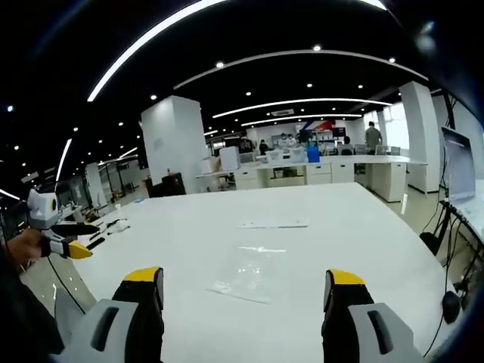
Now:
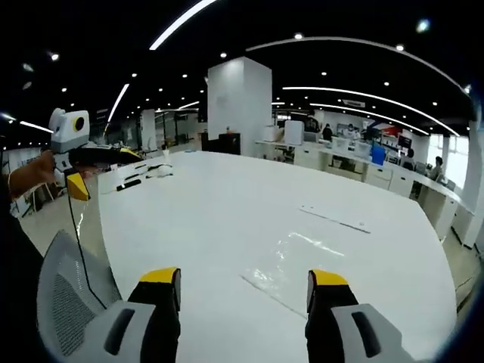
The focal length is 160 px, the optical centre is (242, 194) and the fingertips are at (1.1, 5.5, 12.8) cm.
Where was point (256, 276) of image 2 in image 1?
[218, 286]
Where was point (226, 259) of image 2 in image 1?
[192, 281]
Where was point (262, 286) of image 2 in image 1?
[224, 291]
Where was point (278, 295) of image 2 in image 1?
[239, 293]
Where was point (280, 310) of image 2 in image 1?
[247, 305]
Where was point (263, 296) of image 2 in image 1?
[228, 298]
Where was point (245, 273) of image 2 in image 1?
[209, 286]
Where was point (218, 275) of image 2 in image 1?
[190, 293]
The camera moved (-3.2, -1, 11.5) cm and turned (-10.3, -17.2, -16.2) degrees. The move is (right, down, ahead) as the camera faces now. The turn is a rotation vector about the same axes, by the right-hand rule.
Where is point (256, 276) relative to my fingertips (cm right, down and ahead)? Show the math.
In image 1: (218, 286)
Lens distortion: too large to triangulate
Depth by eye: about 29.5 cm
Right of the camera: about 2.9 cm
Down from the camera: about 16.9 cm
Offset = (right, down, depth) - fingertips = (2.9, 16.9, 29.5) - (1.1, 5.5, 12.8) = (1.8, 11.4, 16.7) cm
Between the fingers? no
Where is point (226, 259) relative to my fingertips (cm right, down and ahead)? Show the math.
In image 1: (192, 281)
Lens distortion: too large to triangulate
Depth by eye: about 33.9 cm
Right of the camera: about -3.7 cm
Down from the camera: about 14.9 cm
Offset = (right, down, depth) - fingertips = (-3.7, 14.9, 33.9) - (1.1, 5.5, 12.8) = (-4.8, 9.4, 21.1) cm
Between the fingers? no
